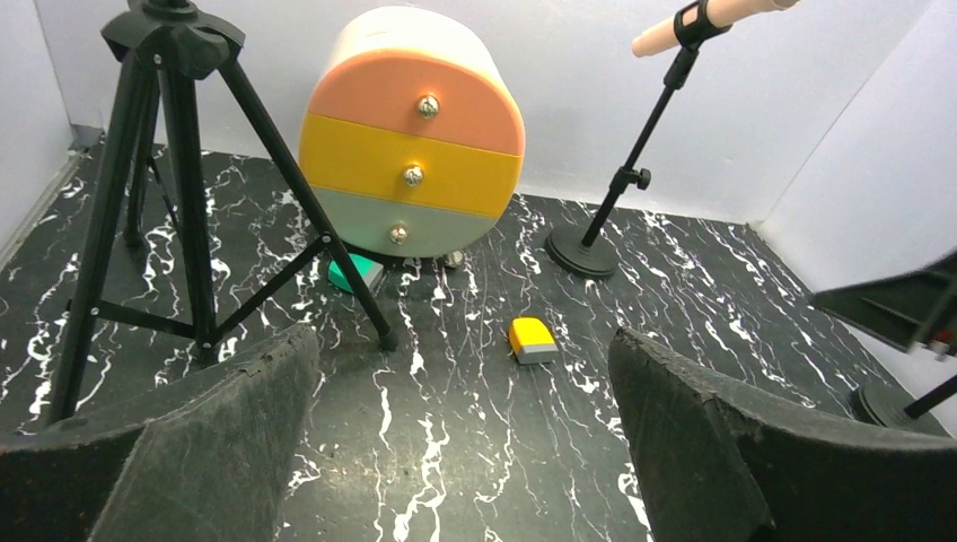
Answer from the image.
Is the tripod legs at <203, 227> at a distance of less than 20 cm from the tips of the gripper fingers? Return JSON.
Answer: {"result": false}
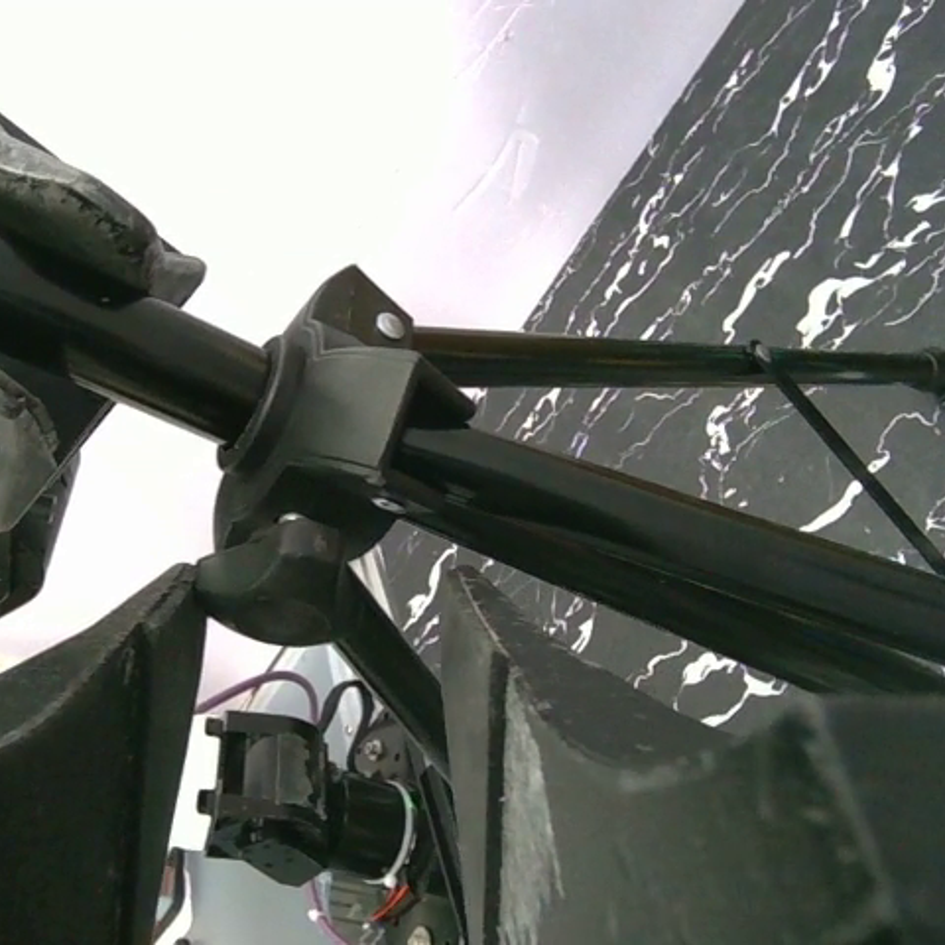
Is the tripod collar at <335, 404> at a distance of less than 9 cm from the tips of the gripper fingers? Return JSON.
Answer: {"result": true}
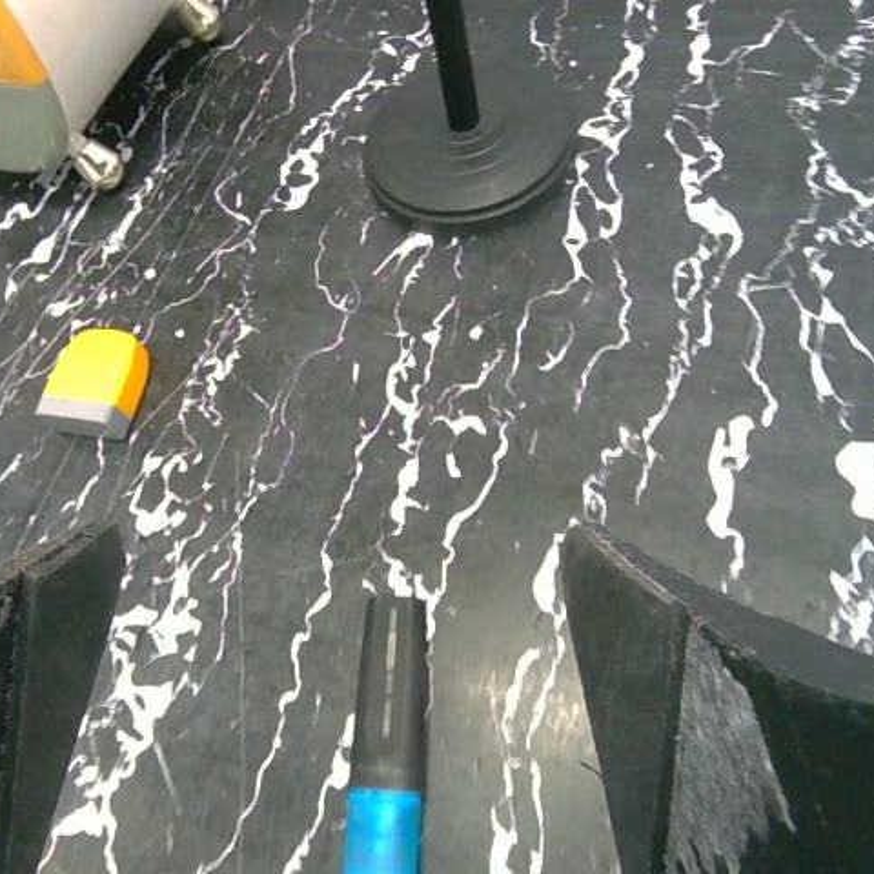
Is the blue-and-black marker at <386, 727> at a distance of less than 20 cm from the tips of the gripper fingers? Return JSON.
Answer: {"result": true}
